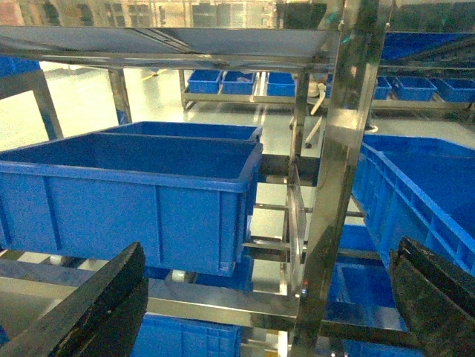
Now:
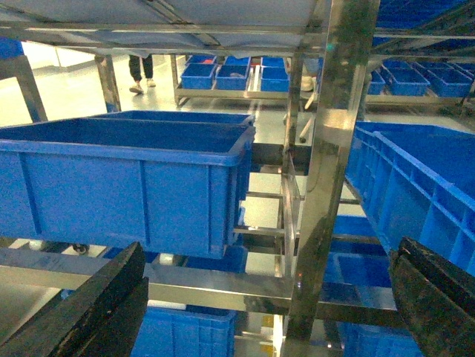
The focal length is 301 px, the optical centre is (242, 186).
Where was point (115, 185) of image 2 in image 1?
[131, 207]
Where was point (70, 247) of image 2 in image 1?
[88, 262]
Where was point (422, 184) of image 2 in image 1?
[421, 211]
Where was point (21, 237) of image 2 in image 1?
[42, 252]
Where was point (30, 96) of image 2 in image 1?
[45, 106]
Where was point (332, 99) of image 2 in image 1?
[335, 143]
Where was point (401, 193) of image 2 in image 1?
[402, 216]
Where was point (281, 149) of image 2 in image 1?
[287, 160]
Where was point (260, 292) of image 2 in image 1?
[266, 310]
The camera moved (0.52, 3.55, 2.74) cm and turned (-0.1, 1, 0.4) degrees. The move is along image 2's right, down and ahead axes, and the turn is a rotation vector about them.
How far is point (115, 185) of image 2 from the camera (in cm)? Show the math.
Match in image 1: (131, 207)
Lens distortion: small
With the camera's turn undone = (131, 207) rotated by (0.1, -1, -0.4) degrees = (125, 207)
Disparity in y = 207 − 185 = 22 px
Pixels from centre = 207 − 186 = 21 px
Depth = (focal length × move down − pixels from centre × move ahead) ÷ disparity = (301 × 3.55 − 21 × 2.74) ÷ 22 = (1068.55 − 57.54) ÷ 22 = 1011.01 ÷ 22 = 46.0 cm
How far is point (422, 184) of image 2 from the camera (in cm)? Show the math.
Match in image 1: (421, 211)
Lens distortion: small
With the camera's turn undone = (421, 211) rotated by (0.1, -1, -0.4) degrees = (414, 209)
Disparity in y = 209 − 184 = 25 px
Pixels from centre = 209 − 186 = 23 px
Depth = (focal length × move down − pixels from centre × move ahead) ÷ disparity = (301 × 3.55 − 23 × 2.74) ÷ 25 = (1068.55 − 63.02) ÷ 25 = 1005.53 ÷ 25 = 40.2 cm
